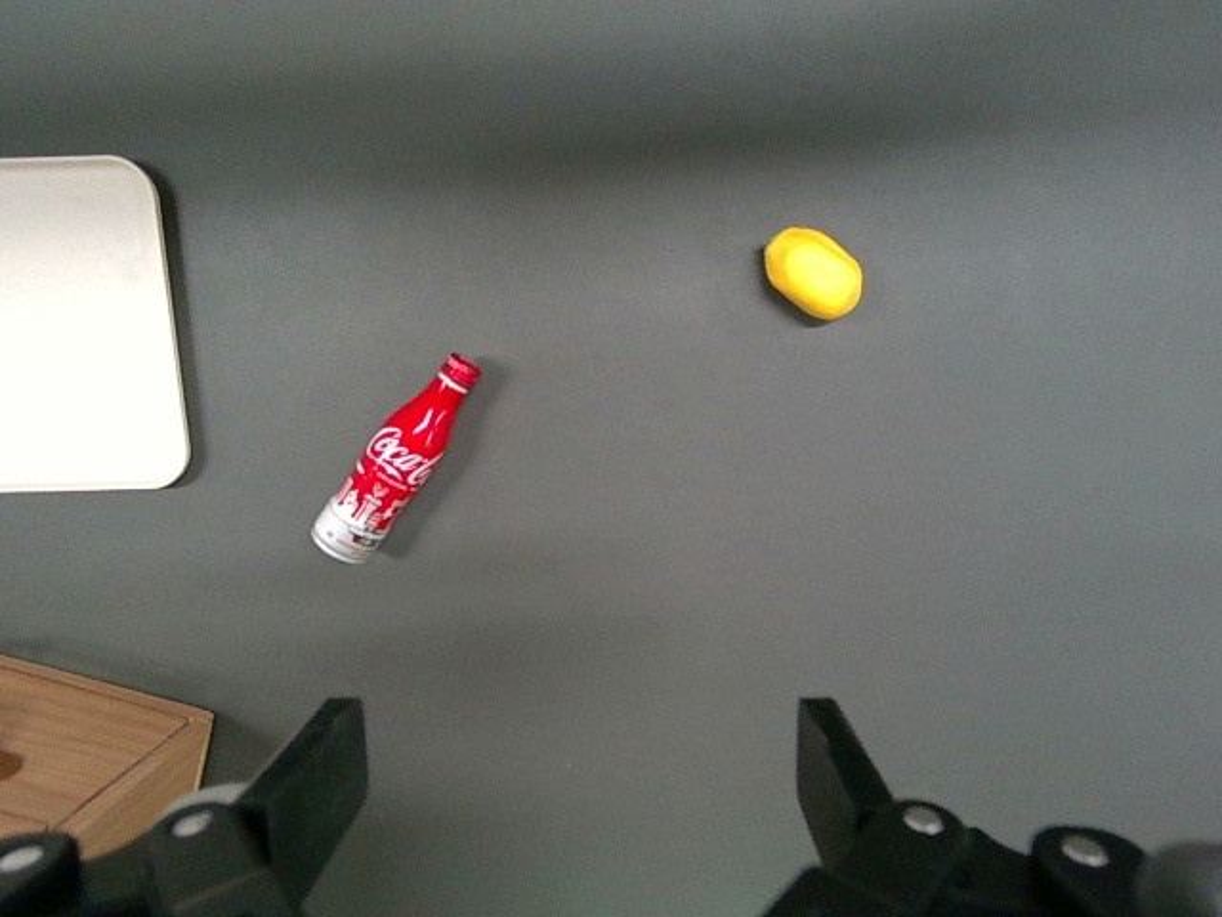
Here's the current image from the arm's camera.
viewer distance to the red cola bottle:
58 centimeters
range to the cabinet:
59 centimeters
grip width for the red cola bottle:
5 centimeters
true length of the red cola bottle:
20 centimeters
